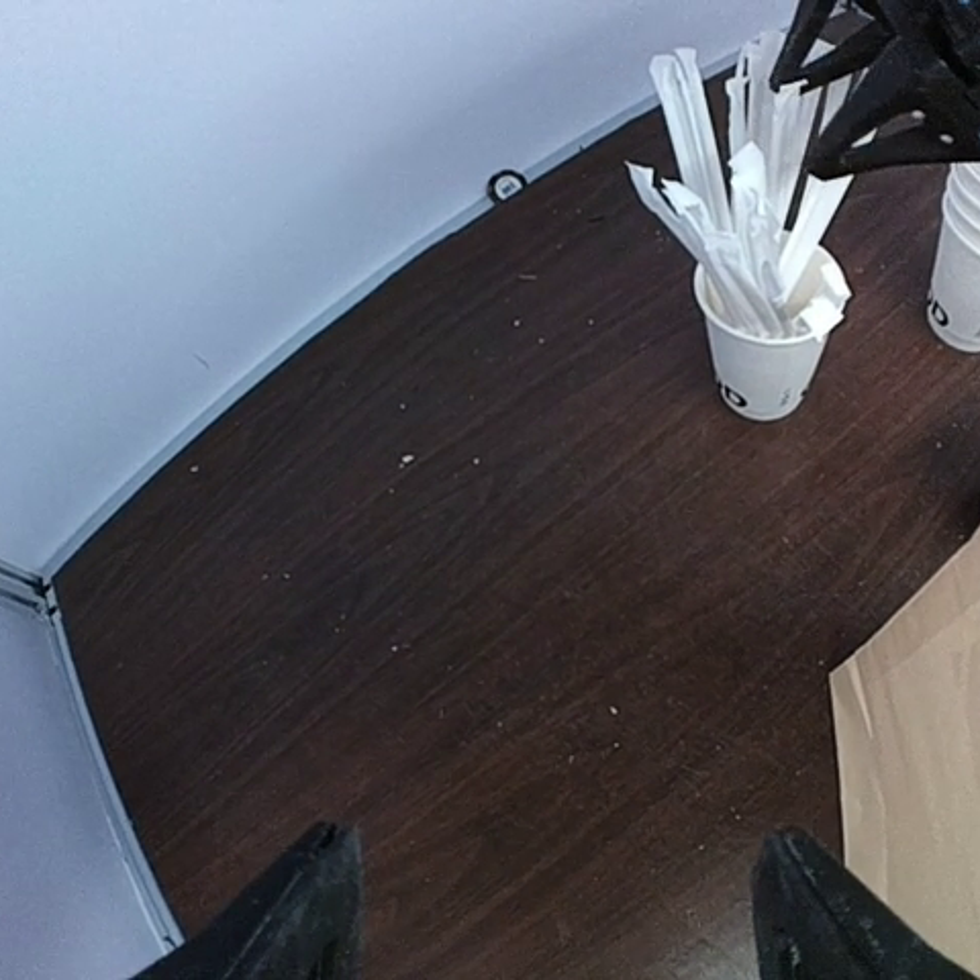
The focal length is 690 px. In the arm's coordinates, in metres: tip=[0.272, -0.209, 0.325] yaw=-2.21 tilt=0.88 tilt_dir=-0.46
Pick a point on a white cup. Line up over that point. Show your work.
White cup: at (762, 372)
Spot straight below the gripper: (671, 824)
Gap right in the image ~ 0.074 m
Gap up in the image ~ 0.248 m
Image right, in the arm's axes = (cos(yaw), sin(yaw)) = (cos(-2.21), sin(-2.21)) = (-0.597, -0.803)
Image up, in the arm's axes = (-sin(yaw), cos(yaw)) = (0.803, -0.597)
Move = gap right * image right + gap up * image up = 0.074 * (-0.597, -0.803) + 0.248 * (0.803, -0.597) = (0.155, -0.207) m
Target = tip + move = (0.272, -0.209) + (0.155, -0.207) = (0.427, -0.416) m
Distance to move = sqrt(0.155**2 + (-0.207)**2) = 0.259 m
Lined up before the move (within 0.02 m)? 0.259 >= 0.02, so no
